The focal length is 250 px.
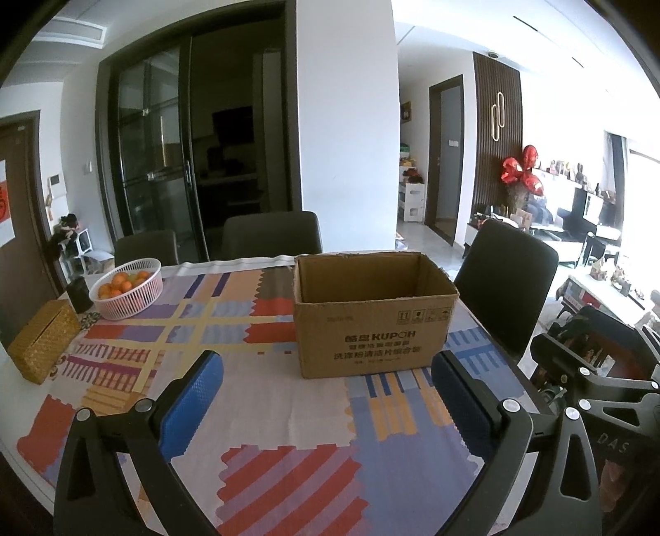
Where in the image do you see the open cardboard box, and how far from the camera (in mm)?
(371, 318), 329 mm

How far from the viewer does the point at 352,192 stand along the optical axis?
4.850 feet

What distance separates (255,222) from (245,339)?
1.813ft

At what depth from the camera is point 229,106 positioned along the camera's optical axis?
4.426 ft

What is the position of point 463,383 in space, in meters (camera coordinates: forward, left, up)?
(0.080, -0.051, -0.039)

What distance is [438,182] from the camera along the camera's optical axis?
10.795 feet

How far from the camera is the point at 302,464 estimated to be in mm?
261

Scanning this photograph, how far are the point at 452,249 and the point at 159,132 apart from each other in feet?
10.341

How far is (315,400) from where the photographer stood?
0.355 meters

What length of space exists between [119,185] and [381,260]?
2.050m

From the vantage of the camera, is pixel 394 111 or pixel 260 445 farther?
pixel 394 111

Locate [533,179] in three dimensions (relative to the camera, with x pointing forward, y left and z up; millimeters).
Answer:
(1797, -2108, 1027)

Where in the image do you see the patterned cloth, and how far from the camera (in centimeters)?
(256, 417), 32.5 centimeters

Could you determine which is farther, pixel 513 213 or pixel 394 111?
pixel 513 213

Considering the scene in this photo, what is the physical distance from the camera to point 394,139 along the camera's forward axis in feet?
4.356

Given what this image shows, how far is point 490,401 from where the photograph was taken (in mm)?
66

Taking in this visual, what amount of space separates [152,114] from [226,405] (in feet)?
6.308

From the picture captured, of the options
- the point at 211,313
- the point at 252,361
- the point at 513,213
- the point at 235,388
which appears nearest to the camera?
the point at 235,388

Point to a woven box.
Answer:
[43,340]

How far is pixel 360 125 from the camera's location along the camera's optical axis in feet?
4.193
